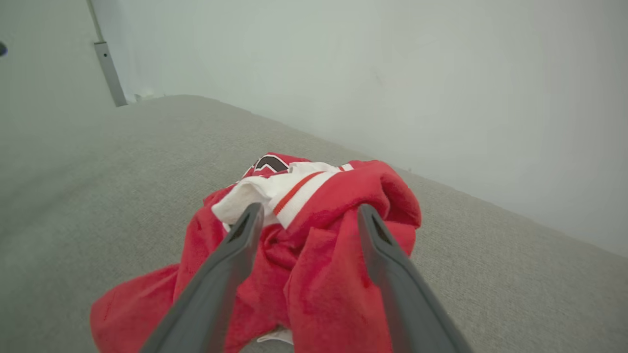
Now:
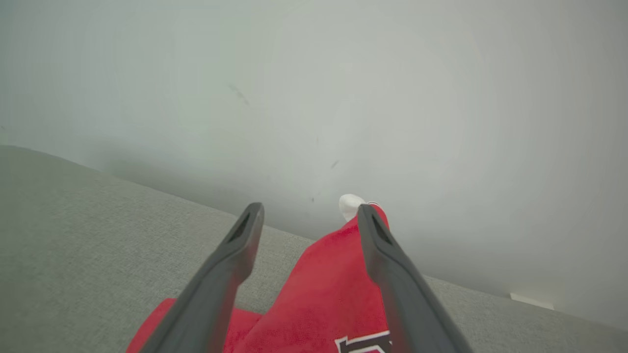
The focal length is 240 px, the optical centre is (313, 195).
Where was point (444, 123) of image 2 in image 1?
[503, 107]
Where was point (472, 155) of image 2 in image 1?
[521, 132]
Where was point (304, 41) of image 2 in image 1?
[414, 45]
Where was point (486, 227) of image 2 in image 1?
[527, 194]
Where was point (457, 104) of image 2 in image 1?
[514, 94]
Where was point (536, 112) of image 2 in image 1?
[567, 102]
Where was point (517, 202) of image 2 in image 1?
[552, 172]
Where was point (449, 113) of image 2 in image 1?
[508, 100]
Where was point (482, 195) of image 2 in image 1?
[525, 165]
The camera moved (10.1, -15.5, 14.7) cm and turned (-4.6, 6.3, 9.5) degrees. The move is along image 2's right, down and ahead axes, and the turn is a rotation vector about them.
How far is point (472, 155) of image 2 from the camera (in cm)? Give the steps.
Same point in image 1: (521, 132)
Lens distortion: too large to triangulate
Depth ≈ 30.0 cm
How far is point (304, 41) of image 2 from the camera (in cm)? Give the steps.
Same point in image 1: (414, 45)
Lens distortion: small
Without the rotation = (414, 45) rotated by (4.6, -6.3, -9.5) degrees = (361, 10)
Parallax in x = 361 − 304 = 57 px
Pixels from centre = 361 − 313 = 48 px
Depth = (focal length × move right − pixels from centre × move ahead) / parallax = (240 × 10.1 − 48 × 14.7) / 57 = (2424 − 705.6) / 57 = 1718.4 / 57 = 30.1 cm
